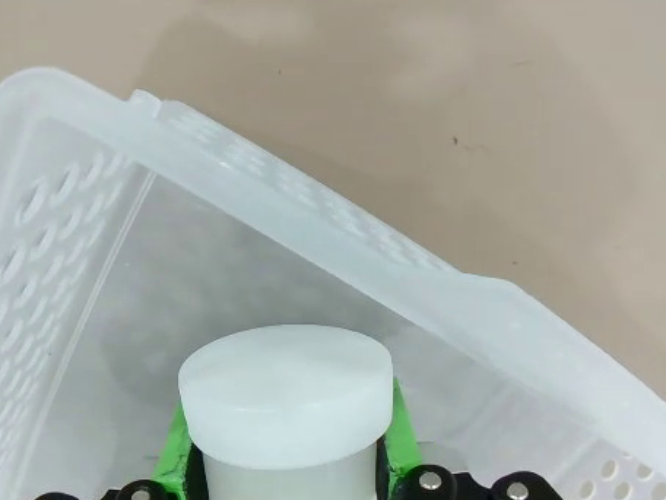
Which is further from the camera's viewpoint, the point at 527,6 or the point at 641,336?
the point at 641,336

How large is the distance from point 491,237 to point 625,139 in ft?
0.171

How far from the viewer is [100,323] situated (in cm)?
14.9

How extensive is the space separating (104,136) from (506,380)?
14.8 cm

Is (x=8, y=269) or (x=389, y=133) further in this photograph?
(x=389, y=133)

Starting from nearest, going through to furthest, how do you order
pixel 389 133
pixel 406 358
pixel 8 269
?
pixel 8 269 < pixel 389 133 < pixel 406 358

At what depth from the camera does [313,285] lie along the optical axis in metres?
0.150

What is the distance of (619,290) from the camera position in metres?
0.158

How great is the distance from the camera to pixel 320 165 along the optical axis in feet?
0.452

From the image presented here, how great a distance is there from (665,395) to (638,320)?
4.4cm

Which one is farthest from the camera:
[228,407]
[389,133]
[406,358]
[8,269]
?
[406,358]

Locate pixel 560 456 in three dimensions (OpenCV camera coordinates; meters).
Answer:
(0.091, 0.078, 0.183)

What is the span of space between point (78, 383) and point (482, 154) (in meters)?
0.144

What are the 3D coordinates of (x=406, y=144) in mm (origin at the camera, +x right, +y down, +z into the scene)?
(20, -28, 137)

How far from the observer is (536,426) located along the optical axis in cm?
17.6

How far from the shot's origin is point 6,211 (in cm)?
6.8

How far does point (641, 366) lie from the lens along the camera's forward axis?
0.170 m

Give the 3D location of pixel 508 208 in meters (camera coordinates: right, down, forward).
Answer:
(0.050, -0.012, 0.145)

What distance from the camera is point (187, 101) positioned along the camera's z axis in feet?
0.423

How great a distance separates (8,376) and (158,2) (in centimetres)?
10.0

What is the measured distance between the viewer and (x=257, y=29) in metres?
0.123

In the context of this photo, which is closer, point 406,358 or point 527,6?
point 527,6
